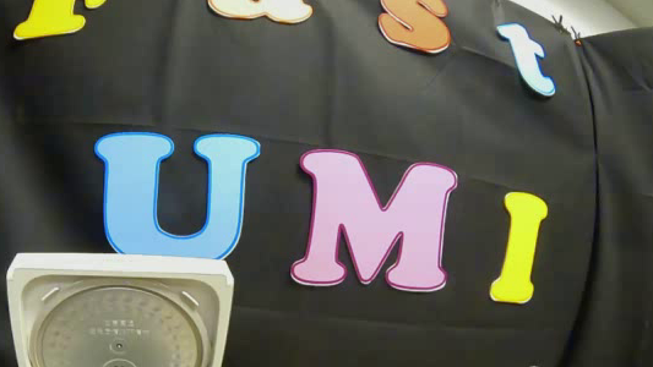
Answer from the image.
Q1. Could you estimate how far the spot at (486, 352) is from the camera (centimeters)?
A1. 84.2 centimeters

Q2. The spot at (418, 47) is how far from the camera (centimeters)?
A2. 90.4 centimeters

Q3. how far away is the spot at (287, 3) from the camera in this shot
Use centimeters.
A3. 85.3 centimeters

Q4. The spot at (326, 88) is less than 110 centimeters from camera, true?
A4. yes

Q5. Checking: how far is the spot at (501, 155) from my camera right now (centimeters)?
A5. 90.3 centimeters

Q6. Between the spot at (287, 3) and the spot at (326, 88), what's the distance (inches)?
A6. 10.5 inches

